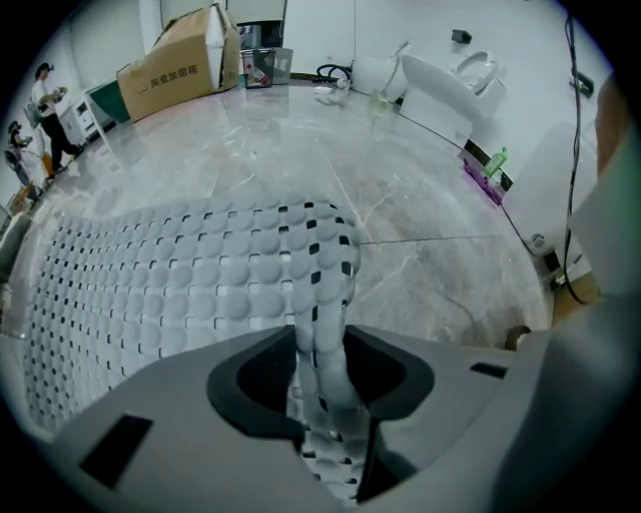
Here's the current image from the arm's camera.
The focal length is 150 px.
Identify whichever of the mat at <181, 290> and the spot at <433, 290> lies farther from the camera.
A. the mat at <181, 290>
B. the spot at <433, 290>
B. the spot at <433, 290>
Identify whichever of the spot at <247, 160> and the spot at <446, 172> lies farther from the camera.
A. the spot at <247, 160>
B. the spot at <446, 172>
B. the spot at <446, 172>
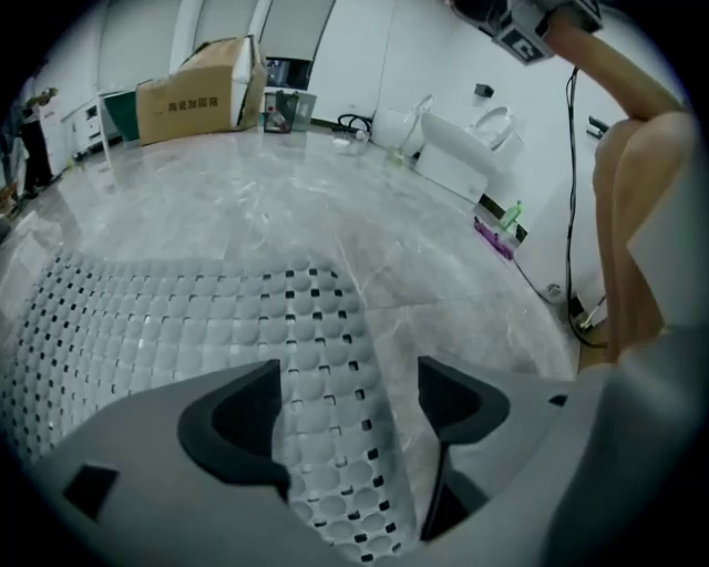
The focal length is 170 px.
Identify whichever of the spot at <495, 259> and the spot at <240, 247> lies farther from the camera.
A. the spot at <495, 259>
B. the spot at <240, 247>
A. the spot at <495, 259>
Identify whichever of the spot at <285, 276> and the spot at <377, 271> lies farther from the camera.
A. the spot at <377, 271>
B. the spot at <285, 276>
A. the spot at <377, 271>
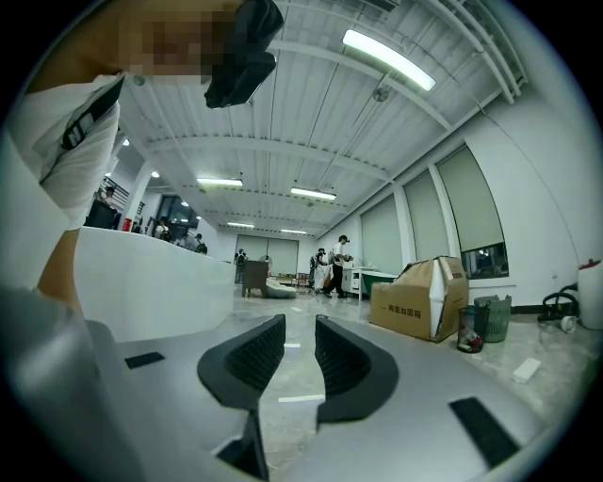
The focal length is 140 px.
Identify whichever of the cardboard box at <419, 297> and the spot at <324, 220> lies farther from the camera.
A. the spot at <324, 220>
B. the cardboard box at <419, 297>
A. the spot at <324, 220>
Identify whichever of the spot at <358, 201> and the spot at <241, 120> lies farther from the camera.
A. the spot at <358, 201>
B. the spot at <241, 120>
A. the spot at <358, 201>
